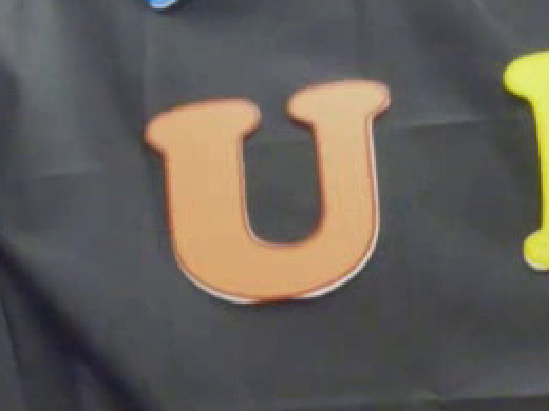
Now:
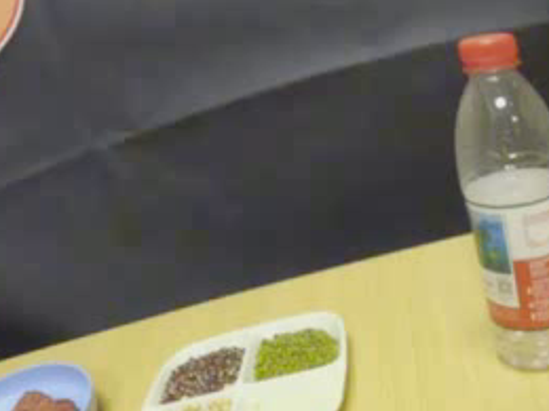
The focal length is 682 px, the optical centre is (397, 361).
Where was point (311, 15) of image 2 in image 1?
out of view
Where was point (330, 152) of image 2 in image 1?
out of view
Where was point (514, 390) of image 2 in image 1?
out of view
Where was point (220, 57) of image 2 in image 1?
[542, 351]
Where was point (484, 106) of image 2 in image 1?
out of view
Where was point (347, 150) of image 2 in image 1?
out of view
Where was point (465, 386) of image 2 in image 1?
out of view
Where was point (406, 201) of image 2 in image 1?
out of view
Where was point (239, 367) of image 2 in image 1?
out of view
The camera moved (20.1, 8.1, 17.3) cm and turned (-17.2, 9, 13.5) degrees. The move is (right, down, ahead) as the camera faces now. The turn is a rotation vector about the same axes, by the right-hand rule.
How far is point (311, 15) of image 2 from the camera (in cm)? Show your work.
Match in image 1: out of view, so can't triangulate
Estimated depth ~ 62.2 cm
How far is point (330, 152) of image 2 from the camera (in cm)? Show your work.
Match in image 1: out of view, so can't triangulate
Estimated depth ~ 70.4 cm
